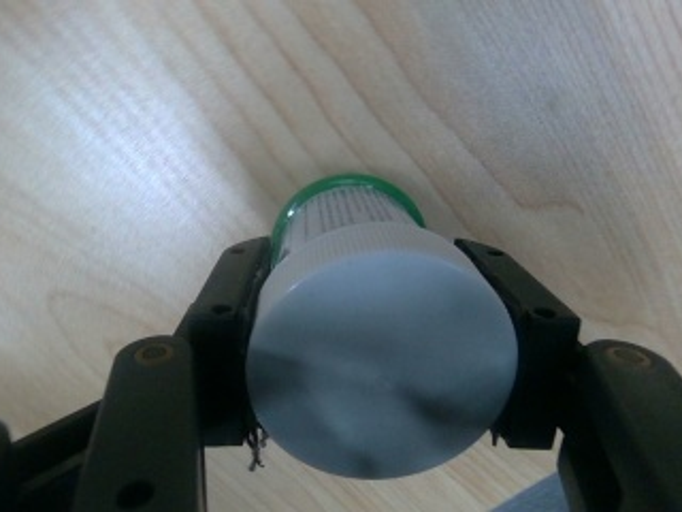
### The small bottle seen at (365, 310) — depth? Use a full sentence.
The small bottle seen at (365, 310) appears at a camera distance of 6.6 centimeters.

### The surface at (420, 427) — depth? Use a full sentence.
The surface at (420, 427) appears at a camera distance of 7.3 centimeters.

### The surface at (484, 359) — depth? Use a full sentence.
The surface at (484, 359) appears at a camera distance of 7.1 centimeters.

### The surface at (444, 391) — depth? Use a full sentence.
The surface at (444, 391) appears at a camera distance of 7.1 centimeters.

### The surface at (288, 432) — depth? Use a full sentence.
The surface at (288, 432) appears at a camera distance of 7.0 centimeters.

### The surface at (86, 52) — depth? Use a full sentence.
The surface at (86, 52) appears at a camera distance of 10.1 centimeters.

